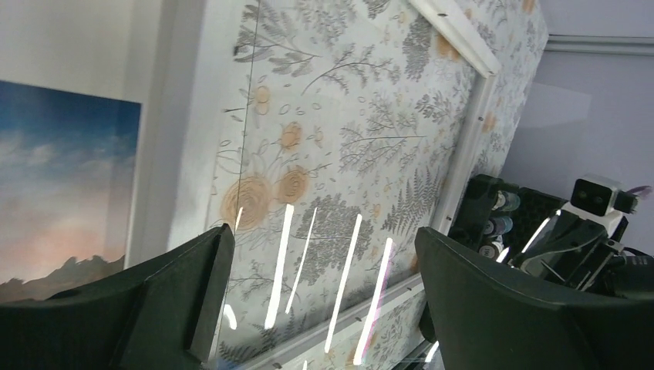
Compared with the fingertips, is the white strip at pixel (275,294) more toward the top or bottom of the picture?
bottom
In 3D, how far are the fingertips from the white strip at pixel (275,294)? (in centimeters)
roughly 15.1 cm
